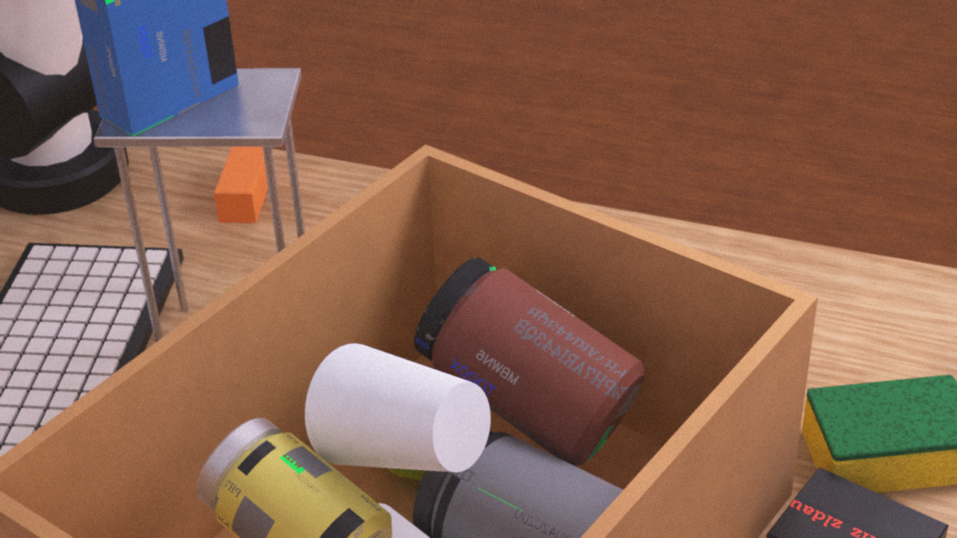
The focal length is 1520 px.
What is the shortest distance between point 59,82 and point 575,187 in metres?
1.390

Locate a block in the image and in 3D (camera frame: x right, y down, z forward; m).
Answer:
[241,186], at (-0.198, -0.069, 1.271)

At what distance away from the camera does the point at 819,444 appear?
1.022m

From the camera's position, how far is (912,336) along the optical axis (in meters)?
1.141

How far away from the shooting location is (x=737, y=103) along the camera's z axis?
2.742m

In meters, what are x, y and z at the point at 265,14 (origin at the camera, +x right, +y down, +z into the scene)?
(-0.430, -0.513, 3.066)

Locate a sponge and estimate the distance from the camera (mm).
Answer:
[885, 432], 1004 mm

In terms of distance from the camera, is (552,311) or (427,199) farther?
(427,199)

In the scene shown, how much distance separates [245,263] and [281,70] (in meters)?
0.228

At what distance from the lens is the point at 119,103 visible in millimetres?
990

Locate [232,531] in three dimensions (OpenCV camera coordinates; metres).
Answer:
(-0.139, 0.148, 0.858)

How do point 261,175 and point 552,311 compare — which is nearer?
point 552,311

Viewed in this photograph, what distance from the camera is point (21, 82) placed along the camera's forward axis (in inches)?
48.26

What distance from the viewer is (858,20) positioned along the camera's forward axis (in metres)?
2.968

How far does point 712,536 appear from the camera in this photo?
2.984 ft

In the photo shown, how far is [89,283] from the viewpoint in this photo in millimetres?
1197

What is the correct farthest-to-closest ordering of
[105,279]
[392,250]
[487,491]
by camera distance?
1. [105,279]
2. [392,250]
3. [487,491]

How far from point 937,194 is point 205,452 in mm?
1811

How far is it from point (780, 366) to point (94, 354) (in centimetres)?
51.6
